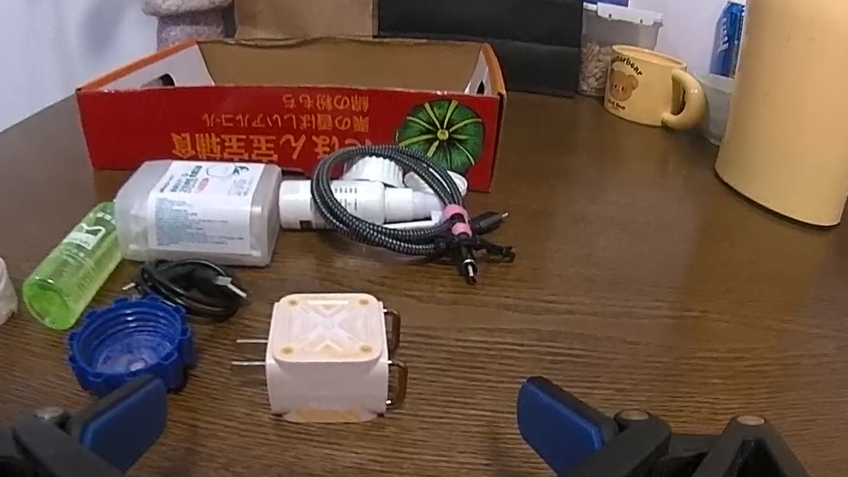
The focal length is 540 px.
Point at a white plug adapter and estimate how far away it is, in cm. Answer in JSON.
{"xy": [329, 357], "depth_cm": 18.0}
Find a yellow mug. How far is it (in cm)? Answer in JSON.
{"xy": [641, 85], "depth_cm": 51.0}
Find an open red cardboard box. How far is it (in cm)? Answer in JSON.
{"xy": [291, 141], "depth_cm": 36.9}
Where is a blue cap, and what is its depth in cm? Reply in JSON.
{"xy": [131, 344], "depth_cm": 21.9}
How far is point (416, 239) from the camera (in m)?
0.280
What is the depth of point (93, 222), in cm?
26.8
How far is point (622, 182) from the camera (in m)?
0.387
